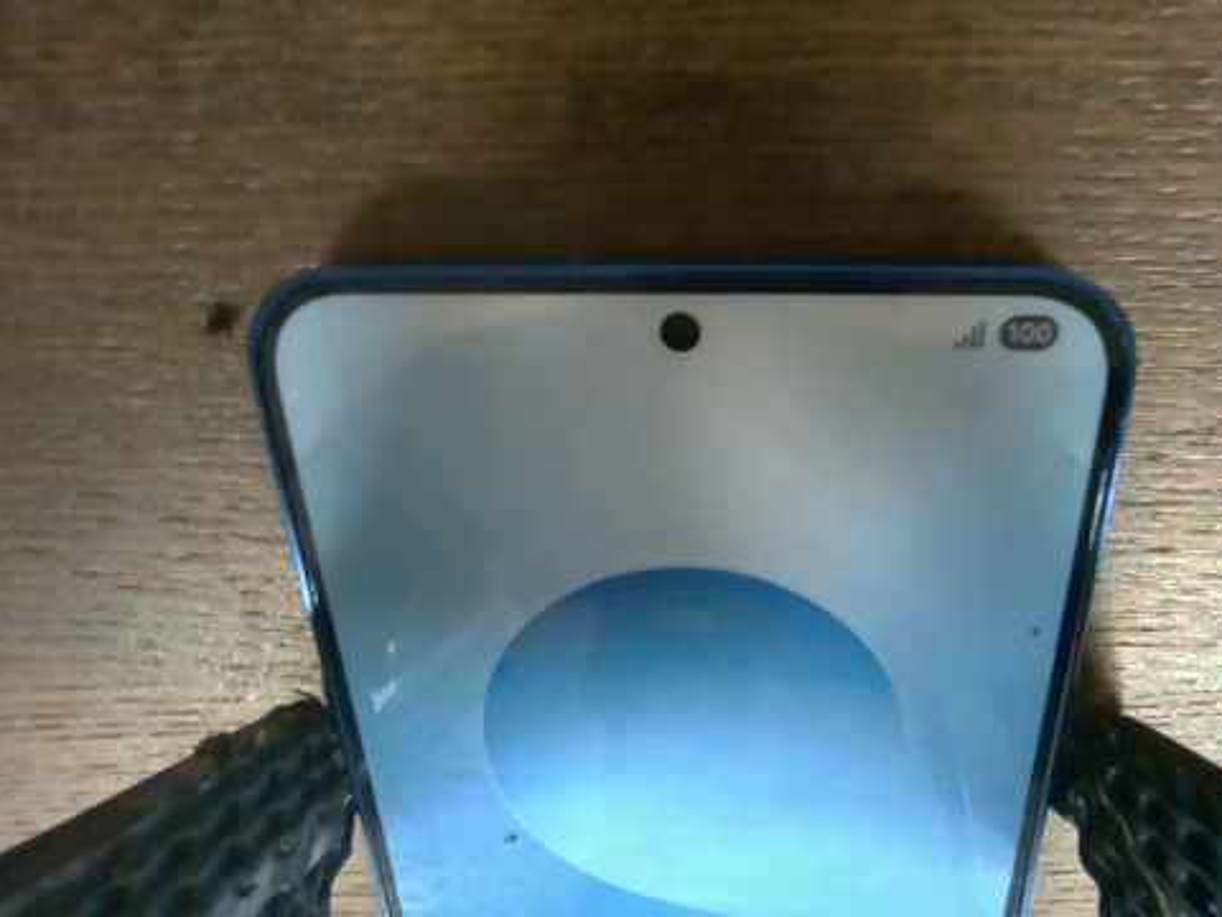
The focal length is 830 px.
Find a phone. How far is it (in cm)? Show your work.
Location: (696, 500)
Endpoints: (304, 592), (1088, 592)
Span in pixels = 1088 − 304 = 784 px
Actual span ≈ 7.7 cm
Depth = focal length × actual span ÷ span in pixels = 830 × 7.7 ÷ 784 = 8.2 cm
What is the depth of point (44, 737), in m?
0.101
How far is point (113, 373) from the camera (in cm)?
8.2
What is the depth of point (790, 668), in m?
0.084
